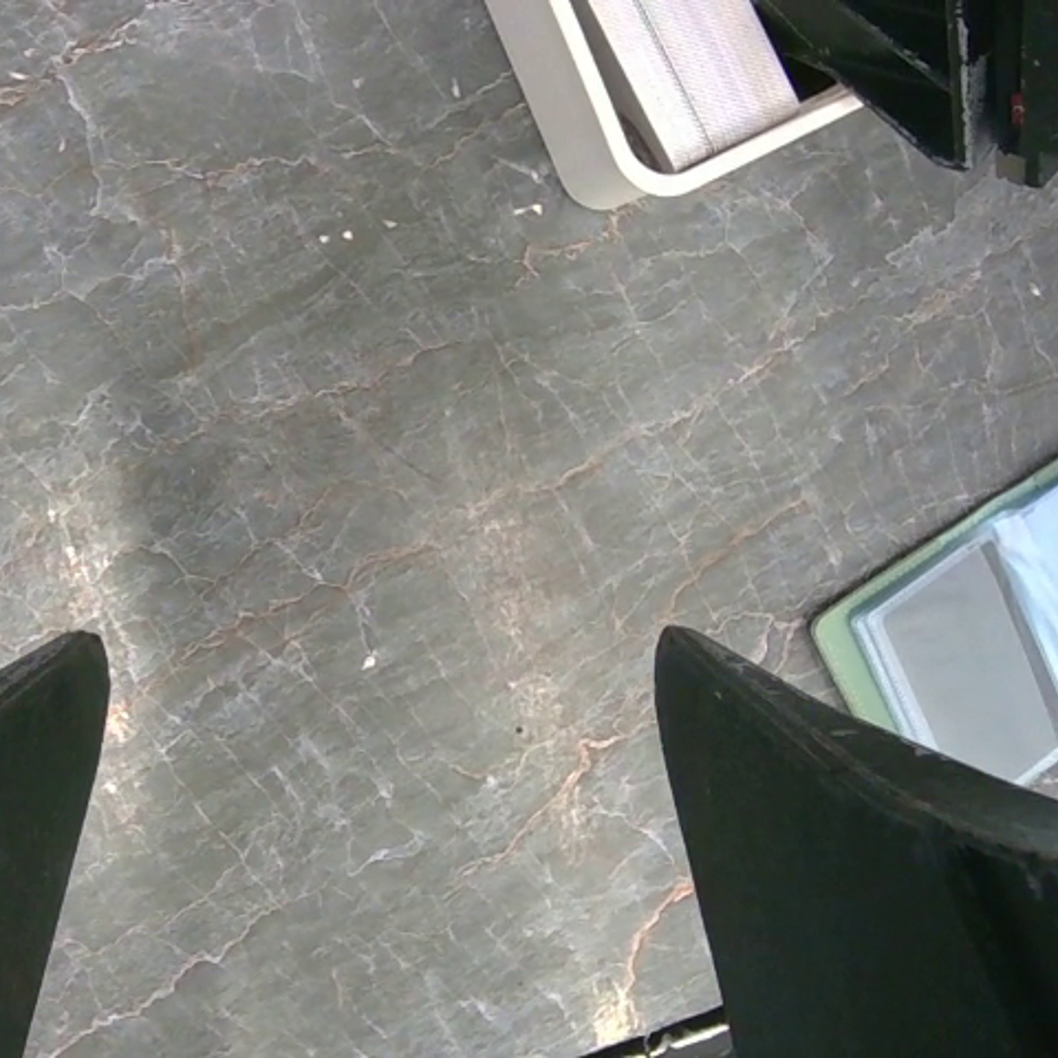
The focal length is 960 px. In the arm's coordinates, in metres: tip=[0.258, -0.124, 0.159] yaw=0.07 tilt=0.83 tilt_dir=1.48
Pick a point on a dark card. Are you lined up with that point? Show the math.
Dark card: at (964, 664)
Where the gripper would land if lowered straight down: (299, 558)
Error right in the picture ≈ 0.233 m
Error up in the picture ≈ -0.044 m
Picture right, in the arm's axes = (cos(yaw), sin(yaw)) = (cos(0.07), sin(0.07)) = (0.998, 0.070)
Picture up, in the arm's axes = (-sin(yaw), cos(yaw)) = (-0.070, 0.998)
Move = error right × picture right + error up × picture up = 0.233 × (0.998, 0.070) + (-0.044) × (-0.070, 0.998) = (0.236, -0.028) m
New position = tip + move = (0.258, -0.124) + (0.236, -0.028) = (0.494, -0.152) m
Distance to move = √(0.236² + (-0.028)²) = 0.238 m
Lined up (within 0.02 m)? 0.238 ≥ 0.02, so no
